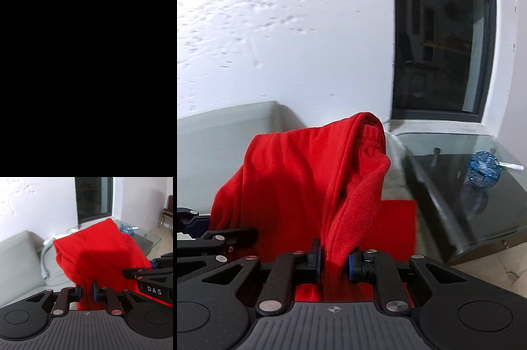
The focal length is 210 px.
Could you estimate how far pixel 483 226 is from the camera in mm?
446

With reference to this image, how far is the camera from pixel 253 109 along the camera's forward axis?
48.3cm

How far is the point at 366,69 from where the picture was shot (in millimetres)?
556

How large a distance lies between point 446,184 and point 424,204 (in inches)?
3.29

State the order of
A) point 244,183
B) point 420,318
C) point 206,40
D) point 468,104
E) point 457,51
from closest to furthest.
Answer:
1. point 420,318
2. point 244,183
3. point 206,40
4. point 457,51
5. point 468,104

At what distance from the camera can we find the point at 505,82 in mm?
664

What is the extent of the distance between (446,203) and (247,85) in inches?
23.75

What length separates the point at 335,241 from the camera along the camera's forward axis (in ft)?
0.361

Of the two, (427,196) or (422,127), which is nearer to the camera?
(427,196)

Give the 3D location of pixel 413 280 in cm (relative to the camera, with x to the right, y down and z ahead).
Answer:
(2.6, 4.2, 7.9)

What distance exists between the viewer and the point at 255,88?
52.4 centimetres

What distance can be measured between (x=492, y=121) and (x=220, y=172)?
40.27 inches

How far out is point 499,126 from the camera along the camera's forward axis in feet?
2.525

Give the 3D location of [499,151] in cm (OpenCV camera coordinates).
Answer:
(56.2, -9.8, 69.3)

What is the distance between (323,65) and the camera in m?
0.529

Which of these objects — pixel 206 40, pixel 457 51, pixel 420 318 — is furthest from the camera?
pixel 457 51

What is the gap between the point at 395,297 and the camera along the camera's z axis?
59 millimetres

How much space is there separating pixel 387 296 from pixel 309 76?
0.580 m

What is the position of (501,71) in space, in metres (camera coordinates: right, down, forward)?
(0.614, -0.429, 0.658)

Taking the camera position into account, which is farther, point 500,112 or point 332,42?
point 500,112

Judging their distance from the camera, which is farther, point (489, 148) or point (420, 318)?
point (489, 148)

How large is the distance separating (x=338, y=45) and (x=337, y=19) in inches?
2.93
